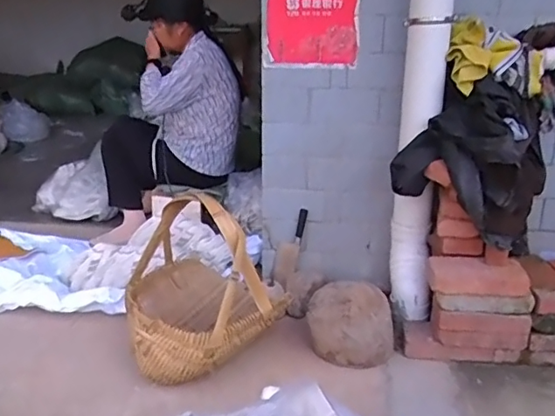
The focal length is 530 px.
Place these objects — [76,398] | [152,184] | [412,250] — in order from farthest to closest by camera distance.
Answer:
[152,184] > [412,250] > [76,398]

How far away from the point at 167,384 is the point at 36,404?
12.34 inches

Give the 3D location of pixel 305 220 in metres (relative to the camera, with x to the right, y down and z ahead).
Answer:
(0.093, 0.042, 1.771)

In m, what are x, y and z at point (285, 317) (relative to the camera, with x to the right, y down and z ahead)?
(0.024, 0.332, 1.620)

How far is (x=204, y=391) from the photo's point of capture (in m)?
1.329

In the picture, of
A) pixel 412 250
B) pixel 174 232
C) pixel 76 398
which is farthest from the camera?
pixel 174 232

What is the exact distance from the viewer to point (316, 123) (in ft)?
5.491

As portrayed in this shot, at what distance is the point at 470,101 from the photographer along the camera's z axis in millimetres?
1418

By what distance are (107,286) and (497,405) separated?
114.7 centimetres

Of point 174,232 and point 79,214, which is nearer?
point 174,232

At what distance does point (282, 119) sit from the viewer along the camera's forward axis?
166.6 centimetres

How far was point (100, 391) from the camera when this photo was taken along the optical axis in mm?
1316

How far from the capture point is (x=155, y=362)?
1293mm

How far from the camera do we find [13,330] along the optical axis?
1.596 metres

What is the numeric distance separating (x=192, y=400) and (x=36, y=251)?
992 mm

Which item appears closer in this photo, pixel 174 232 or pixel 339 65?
pixel 339 65

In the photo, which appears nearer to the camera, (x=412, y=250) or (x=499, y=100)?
(x=499, y=100)

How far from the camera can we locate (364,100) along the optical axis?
161.8 centimetres

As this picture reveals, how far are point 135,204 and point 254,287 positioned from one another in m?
1.051

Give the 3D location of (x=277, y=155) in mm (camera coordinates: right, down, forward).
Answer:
(0, -169, 1705)

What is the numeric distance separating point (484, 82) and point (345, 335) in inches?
30.12

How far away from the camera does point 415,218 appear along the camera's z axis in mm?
1600

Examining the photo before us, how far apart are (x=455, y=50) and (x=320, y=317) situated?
78.9 cm
